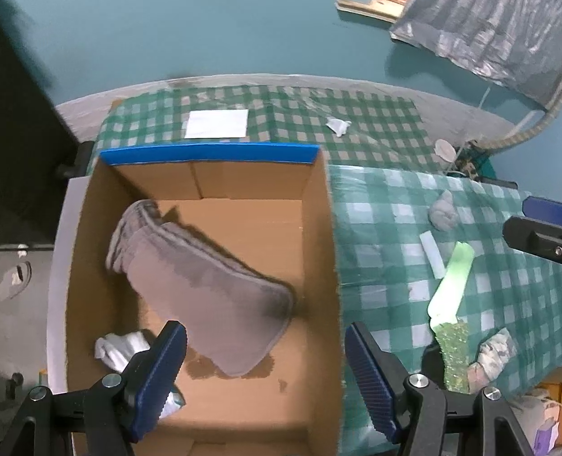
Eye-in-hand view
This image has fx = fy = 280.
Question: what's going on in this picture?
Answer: A gripper camera looks down at an open cardboard box holding a folded cloth, set on a table with a green checked covering and a few small items scattered around.

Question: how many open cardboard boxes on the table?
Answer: just one

Question: What's the length of the vector from the light green strip at (449, 281) to the small grey balled sock at (444, 213)?
Answer: About 0.094 meters.

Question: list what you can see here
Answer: An open cardboard box with a folded grey-brown cloth and a crumpled white item in it, a green checked tablecloth, a white card, a light green strip, some crumpled bits and dark gripper parts.

